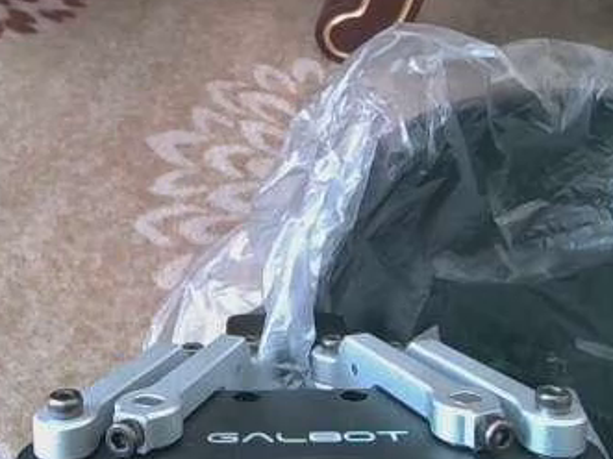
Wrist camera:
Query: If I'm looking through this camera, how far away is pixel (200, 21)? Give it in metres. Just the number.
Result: 0.764
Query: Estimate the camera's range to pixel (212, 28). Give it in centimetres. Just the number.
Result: 75.9
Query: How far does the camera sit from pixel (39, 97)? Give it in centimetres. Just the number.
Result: 63.6
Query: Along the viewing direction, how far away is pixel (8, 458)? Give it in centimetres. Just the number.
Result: 42.4
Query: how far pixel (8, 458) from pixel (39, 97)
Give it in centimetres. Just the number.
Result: 33.7
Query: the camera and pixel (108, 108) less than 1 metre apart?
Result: yes
